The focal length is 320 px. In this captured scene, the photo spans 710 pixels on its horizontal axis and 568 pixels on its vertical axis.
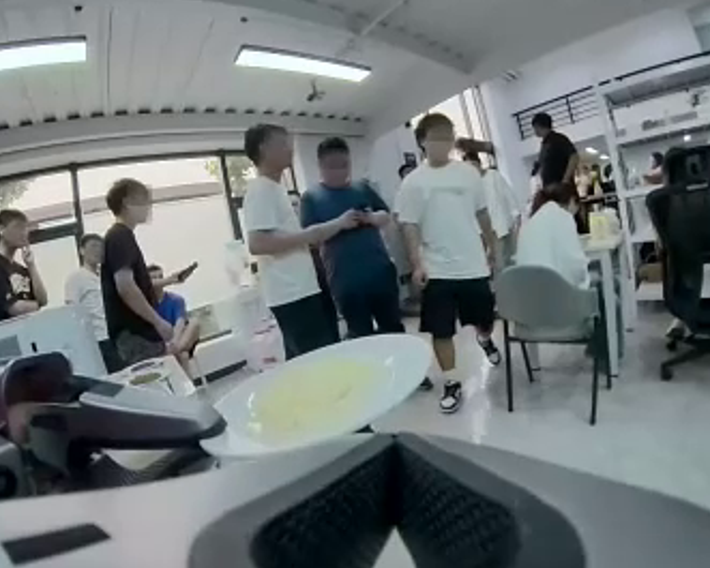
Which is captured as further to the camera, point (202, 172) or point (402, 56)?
point (202, 172)

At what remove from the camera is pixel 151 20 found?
1.647 m

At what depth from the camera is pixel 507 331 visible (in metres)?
1.394

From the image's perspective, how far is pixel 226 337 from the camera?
315.6 centimetres

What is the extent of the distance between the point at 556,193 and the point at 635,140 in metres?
1.301

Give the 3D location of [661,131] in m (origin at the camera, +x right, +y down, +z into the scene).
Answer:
(2.131, -1.074, 1.551)

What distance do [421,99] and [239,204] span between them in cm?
249.8

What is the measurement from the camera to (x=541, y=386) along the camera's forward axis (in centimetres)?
141.1

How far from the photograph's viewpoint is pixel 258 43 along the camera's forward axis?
2.250 metres

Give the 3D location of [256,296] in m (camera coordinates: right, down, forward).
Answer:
(-0.905, 0.120, 2.945)

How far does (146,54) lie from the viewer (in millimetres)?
1982

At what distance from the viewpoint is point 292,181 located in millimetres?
4029

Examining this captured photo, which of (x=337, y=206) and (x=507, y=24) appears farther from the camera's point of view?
(x=507, y=24)

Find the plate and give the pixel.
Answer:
(320,386)

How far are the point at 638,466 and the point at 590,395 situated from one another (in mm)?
484

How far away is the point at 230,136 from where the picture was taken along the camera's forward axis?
3.468 metres

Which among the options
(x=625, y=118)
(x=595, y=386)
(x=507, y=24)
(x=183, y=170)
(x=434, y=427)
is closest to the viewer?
(x=595, y=386)

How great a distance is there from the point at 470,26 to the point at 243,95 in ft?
7.676
